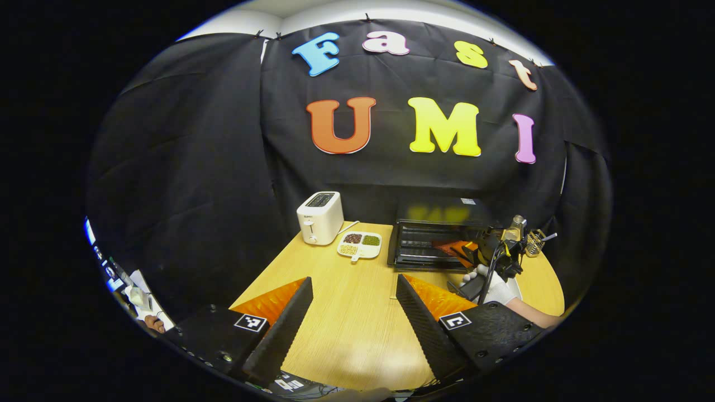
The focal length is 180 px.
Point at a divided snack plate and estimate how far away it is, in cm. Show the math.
Location: (353, 238)
Opposite edges: (337, 245), (380, 248)
Apparent size = √((380 - 337)² + (248 - 245)²) = 43 px
Physical size ≈ 15.0 cm
Depth = focal length × physical size / apparent size = 180 × 15.0 / 43 = 62.8 cm
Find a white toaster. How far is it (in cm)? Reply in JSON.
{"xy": [319, 213], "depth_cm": 57.7}
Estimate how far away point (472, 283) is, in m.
0.266
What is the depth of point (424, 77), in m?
0.544
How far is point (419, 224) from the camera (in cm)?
43.2
